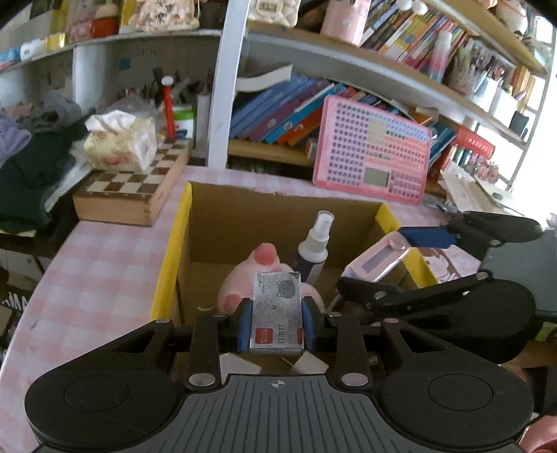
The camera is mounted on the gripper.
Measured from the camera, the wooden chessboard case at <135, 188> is 35.1cm away.
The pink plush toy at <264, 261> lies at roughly 25.0cm from the camera.
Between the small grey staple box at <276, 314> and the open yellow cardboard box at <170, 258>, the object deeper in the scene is the open yellow cardboard box.
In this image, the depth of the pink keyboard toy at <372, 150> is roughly 56.5cm.
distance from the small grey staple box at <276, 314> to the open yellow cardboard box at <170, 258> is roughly 9.3cm
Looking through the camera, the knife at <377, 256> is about 19.4cm away.
